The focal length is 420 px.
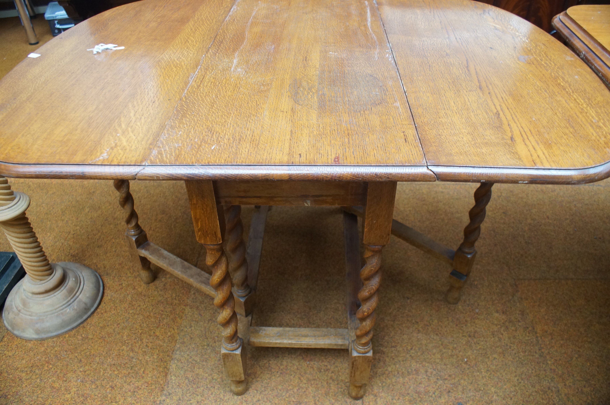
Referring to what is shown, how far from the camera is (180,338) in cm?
149

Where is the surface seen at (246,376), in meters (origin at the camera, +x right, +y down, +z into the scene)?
(-0.19, 0.55, 1.33)

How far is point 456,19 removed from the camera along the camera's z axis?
1424 millimetres

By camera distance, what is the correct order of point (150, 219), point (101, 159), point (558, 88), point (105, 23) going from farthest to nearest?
point (150, 219) → point (105, 23) → point (558, 88) → point (101, 159)

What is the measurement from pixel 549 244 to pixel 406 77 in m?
1.27

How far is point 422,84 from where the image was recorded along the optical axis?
3.38 feet

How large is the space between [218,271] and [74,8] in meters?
2.82

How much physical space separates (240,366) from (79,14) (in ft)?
9.60

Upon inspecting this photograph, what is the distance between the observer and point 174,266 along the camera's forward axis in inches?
59.0

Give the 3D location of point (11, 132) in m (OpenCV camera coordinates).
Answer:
(-0.61, -0.14, 0.87)

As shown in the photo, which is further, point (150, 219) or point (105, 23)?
point (150, 219)

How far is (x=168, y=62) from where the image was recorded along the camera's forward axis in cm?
115

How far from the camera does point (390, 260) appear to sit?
70.9 inches

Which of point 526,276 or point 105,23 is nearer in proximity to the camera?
point 105,23

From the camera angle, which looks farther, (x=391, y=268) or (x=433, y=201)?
(x=433, y=201)

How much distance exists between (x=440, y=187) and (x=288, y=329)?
1276 mm

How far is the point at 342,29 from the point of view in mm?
1364

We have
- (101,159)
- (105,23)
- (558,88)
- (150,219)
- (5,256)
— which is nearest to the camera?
(101,159)

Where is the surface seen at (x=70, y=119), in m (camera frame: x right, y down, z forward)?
(-0.51, -0.18, 0.91)

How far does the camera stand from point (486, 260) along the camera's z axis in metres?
1.80

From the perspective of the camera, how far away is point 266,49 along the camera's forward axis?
1217 mm

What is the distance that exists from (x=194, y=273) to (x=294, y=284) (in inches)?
16.3

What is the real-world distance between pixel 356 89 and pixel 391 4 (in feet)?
2.50
